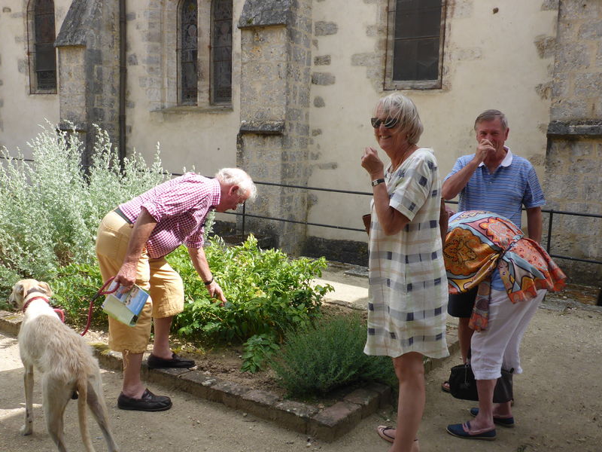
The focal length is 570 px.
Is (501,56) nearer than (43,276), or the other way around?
(43,276)

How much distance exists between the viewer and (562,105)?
21.4 ft

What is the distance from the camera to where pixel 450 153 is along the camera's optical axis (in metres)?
7.99

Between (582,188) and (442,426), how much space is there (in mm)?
4262

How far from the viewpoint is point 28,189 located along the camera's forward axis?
19.0 ft

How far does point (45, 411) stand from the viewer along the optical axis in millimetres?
2643

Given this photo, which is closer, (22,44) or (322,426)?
(322,426)

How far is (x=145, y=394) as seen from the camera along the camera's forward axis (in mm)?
3434

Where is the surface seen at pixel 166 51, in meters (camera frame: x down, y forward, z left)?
(-3.31, 10.89, 2.55)

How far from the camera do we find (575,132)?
6.37m

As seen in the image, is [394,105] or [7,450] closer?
[394,105]

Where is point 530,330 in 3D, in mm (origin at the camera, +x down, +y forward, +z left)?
(926, 5052, -2035)

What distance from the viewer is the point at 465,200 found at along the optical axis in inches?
130

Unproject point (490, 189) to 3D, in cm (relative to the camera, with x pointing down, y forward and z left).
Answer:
(-21, 323, -108)

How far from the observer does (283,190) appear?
8551 mm

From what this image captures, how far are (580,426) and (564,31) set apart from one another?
4779mm

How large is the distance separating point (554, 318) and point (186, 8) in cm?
868

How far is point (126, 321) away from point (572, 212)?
523 cm

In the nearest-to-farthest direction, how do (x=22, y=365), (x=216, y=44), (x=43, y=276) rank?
(x=22, y=365), (x=43, y=276), (x=216, y=44)

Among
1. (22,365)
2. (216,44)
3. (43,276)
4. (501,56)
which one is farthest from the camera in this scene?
(216,44)

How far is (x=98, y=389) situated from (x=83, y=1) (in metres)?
10.1

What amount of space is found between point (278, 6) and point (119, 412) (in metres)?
6.47

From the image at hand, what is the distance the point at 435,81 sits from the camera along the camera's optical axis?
808 cm
